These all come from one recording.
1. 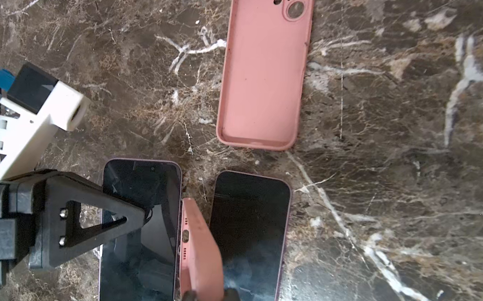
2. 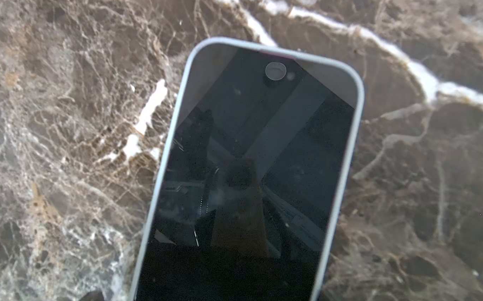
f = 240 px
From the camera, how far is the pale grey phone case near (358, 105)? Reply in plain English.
The depth is 0.102 meters.
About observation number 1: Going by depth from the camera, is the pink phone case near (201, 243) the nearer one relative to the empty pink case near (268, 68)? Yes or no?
yes
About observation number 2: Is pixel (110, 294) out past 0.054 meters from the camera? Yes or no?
yes
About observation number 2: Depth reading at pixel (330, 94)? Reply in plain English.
It's about 0.104 meters away.
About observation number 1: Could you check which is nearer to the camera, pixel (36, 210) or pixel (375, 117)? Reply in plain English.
Pixel (36, 210) is closest.
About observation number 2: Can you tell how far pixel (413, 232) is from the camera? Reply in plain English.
0.109 meters.
